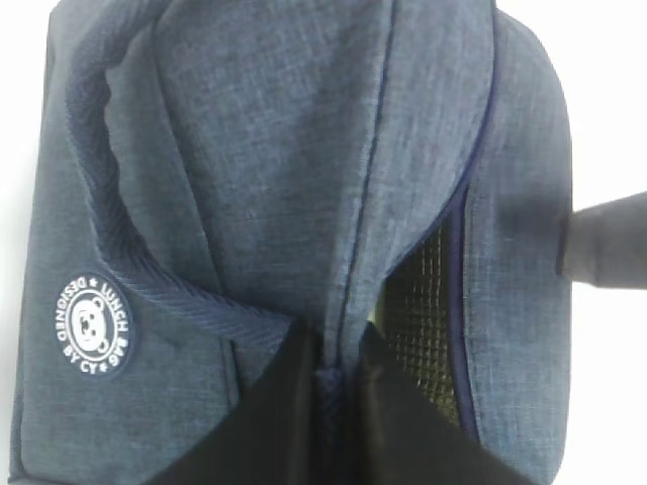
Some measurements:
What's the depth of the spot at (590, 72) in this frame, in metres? 0.503 meters
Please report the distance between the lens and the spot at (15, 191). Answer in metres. 0.230 meters
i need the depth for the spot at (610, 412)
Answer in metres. 0.498 meters
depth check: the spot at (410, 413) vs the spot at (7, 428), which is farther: the spot at (7, 428)
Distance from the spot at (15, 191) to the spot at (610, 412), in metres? 0.541 meters
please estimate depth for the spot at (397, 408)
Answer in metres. 0.082 meters
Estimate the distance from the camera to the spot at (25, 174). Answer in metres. 0.232 meters
